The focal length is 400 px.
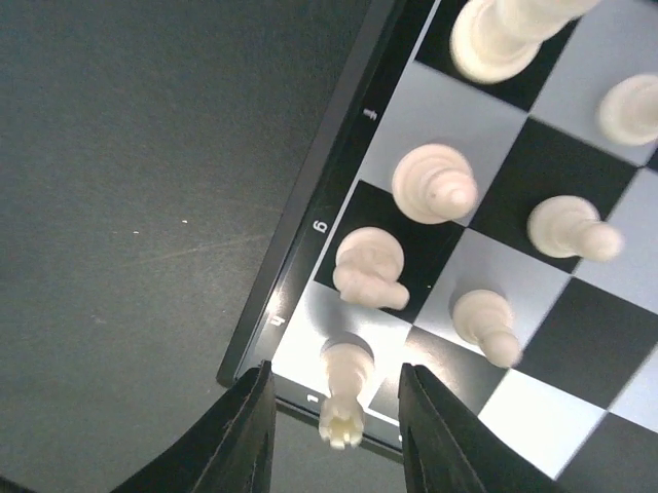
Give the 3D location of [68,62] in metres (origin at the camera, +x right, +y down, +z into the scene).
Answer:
(-0.079, -0.057, 0.122)

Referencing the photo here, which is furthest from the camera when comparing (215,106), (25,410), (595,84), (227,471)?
(25,410)

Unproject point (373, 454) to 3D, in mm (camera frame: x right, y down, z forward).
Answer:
(18, 76, 147)

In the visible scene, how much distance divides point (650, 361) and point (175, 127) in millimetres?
154

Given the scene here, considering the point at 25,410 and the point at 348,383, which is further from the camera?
the point at 25,410

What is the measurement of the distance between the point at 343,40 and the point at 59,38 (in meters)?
0.086

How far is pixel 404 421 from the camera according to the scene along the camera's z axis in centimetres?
9.2

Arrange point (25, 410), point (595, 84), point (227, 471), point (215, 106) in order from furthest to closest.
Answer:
point (25, 410) > point (215, 106) > point (595, 84) > point (227, 471)

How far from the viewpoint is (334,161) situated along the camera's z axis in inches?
4.17

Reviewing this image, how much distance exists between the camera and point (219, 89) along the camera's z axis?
12.0 cm

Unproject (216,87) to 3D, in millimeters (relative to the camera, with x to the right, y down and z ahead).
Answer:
(-32, -48, 120)

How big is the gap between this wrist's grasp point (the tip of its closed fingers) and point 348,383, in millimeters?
12

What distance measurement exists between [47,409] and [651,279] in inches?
8.22

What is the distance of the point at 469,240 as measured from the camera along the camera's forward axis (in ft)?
0.353

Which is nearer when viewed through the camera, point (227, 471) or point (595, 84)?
point (227, 471)

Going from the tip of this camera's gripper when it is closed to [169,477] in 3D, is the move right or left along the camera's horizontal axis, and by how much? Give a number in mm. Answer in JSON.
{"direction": "left", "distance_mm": 23}

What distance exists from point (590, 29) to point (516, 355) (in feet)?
0.254

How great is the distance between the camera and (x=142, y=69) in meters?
0.120

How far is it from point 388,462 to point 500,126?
121 mm

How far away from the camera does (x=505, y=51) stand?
0.280 ft

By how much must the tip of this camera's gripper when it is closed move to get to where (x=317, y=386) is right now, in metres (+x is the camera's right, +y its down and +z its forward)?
(-0.005, 0.010, 0.028)

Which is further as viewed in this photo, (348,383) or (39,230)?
(39,230)

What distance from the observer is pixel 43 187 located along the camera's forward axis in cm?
13.3

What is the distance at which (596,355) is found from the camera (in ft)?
0.368

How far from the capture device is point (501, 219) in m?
0.105

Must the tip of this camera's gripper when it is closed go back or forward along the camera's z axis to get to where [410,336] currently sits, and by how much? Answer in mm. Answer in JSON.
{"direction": "forward", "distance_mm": 21}

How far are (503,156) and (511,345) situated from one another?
0.047m
